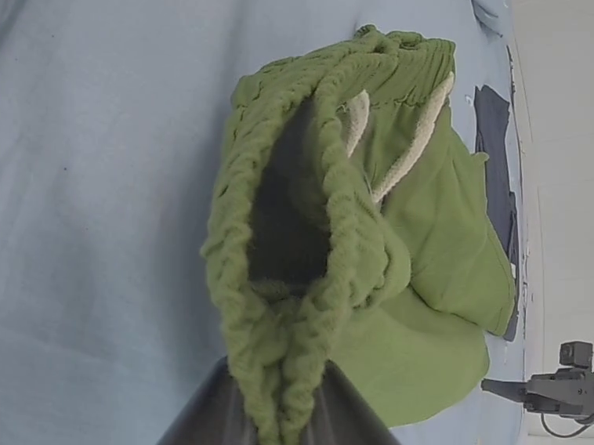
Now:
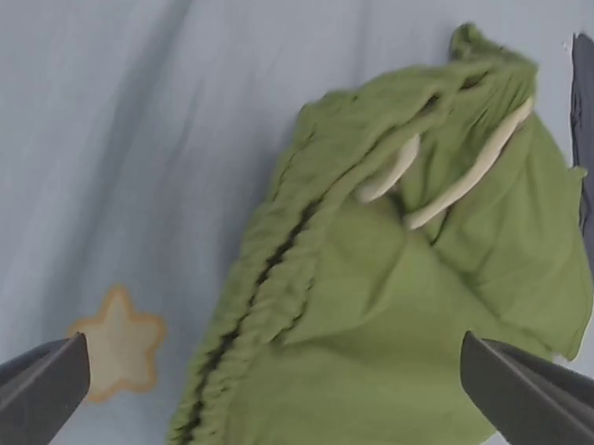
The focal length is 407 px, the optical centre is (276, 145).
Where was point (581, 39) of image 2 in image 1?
[484, 91]
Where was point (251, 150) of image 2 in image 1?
[61, 261]
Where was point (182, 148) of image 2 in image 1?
out of view
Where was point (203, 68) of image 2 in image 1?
out of view
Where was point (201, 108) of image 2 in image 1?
out of view
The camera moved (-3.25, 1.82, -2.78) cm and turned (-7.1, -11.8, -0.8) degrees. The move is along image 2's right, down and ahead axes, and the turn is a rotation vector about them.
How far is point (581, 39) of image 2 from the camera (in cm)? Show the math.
Same point in image 1: (484, 91)
Lens distortion: too large to triangulate
Estimated depth: about 59.9 cm
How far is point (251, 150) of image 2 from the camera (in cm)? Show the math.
Same point in image 1: (61, 261)
Lens distortion: too large to triangulate
Estimated depth: about 15.7 cm
